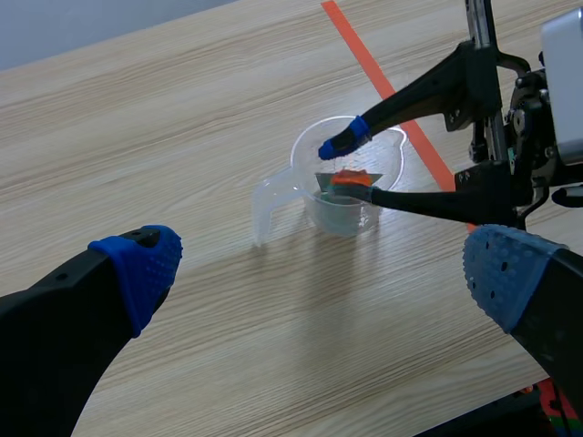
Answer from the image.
The point at (189,64) is how far from the camera?
Relative to the camera, the point at (189,64) sits at a depth of 48.7 centimetres.
The point at (206,76) is how far from the camera?
Relative to the camera, the point at (206,76) sits at a depth of 47.4 centimetres.
The point at (462,109) is how far from the camera?
Relative to the camera, the point at (462,109) sits at a depth of 21.8 centimetres.
The point at (86,91) is how far from the camera?
Relative to the camera, the point at (86,91) sits at a depth of 47.9 centimetres.
The point at (479,216) is how far from the camera?
Relative to the camera, the point at (479,216) sits at a depth of 19.9 centimetres.
The point at (2,162) is how far from the camera?
Relative to the camera, the point at (2,162) sits at a depth of 43.7 centimetres.
How much is the distance from the point at (462,109) to the point at (2,162)?
distance from the point at (462,109) to the point at (2,162) is roughly 51.2 centimetres
